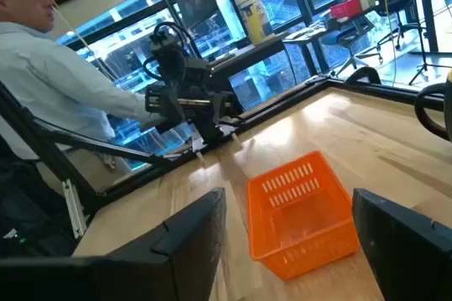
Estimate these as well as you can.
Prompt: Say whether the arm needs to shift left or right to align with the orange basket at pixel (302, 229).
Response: Right

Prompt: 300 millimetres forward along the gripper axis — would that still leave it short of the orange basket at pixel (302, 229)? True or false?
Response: False

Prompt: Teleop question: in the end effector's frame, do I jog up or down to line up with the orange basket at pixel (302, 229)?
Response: Down

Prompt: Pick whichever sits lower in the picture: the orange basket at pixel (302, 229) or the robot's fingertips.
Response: The orange basket at pixel (302, 229)

